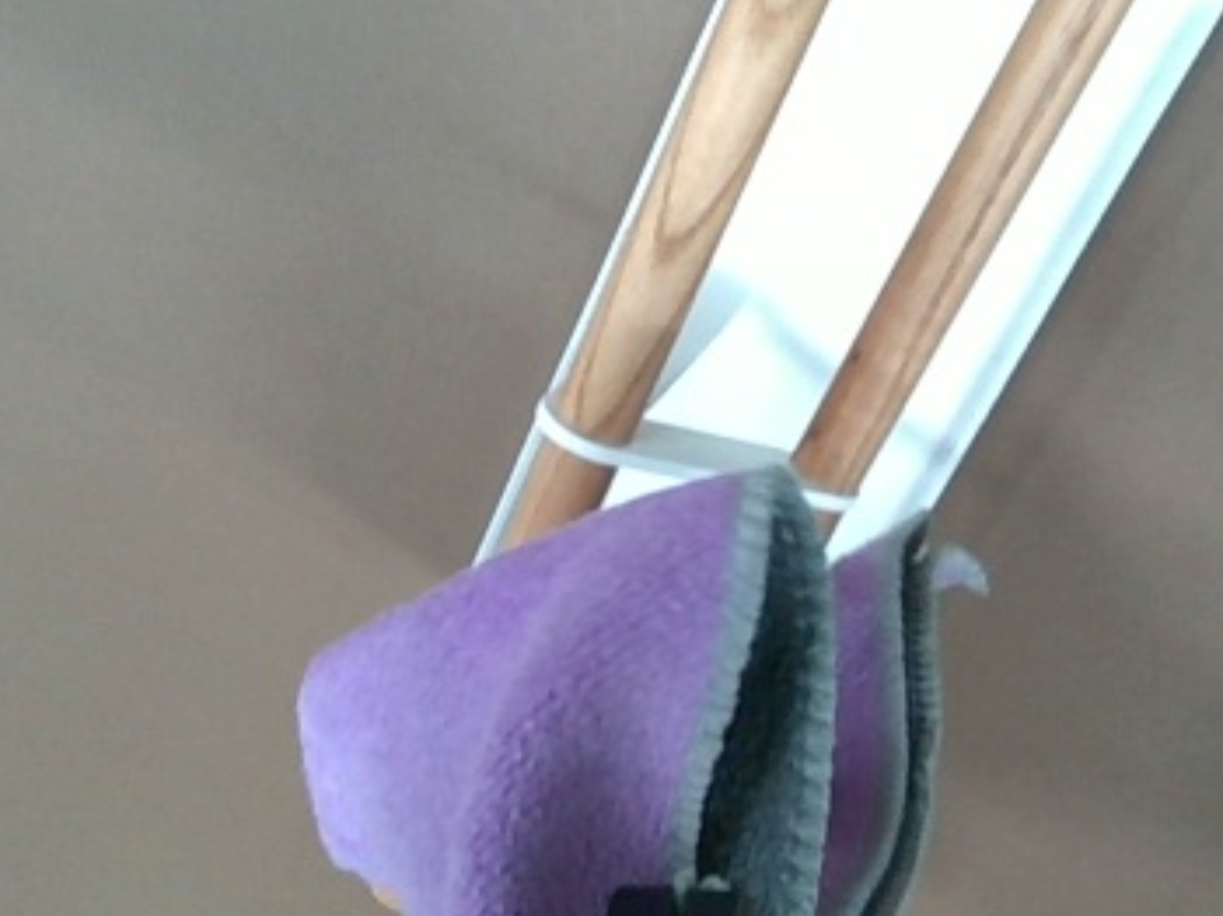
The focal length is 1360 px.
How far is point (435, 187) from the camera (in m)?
0.37
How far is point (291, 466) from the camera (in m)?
0.41
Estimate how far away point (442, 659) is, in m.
0.20
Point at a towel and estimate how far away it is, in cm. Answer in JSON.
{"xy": [655, 693], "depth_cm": 16.5}
